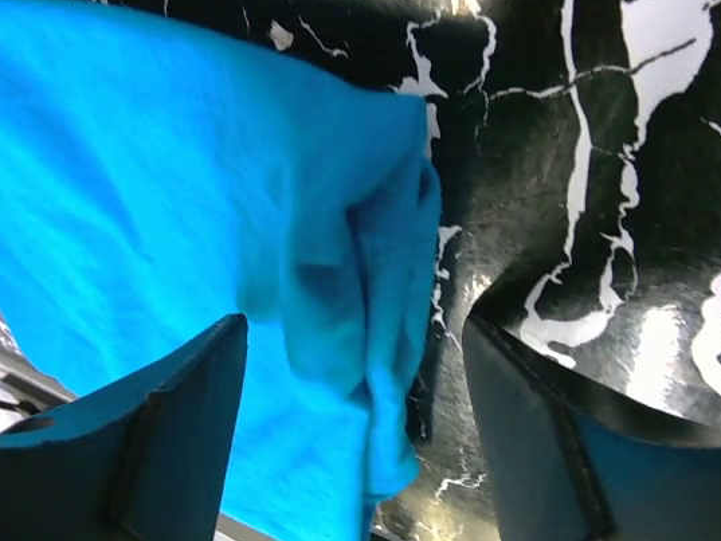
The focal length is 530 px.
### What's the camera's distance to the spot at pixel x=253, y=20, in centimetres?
12.3 centimetres.

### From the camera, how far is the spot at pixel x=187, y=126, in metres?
0.119 metres.

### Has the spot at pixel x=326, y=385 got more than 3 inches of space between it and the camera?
Yes.

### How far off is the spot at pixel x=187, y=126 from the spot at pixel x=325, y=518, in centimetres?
14.9 centimetres.

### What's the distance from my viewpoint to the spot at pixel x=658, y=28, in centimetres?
8.5 centimetres.

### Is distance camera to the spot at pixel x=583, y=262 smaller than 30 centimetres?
Yes.

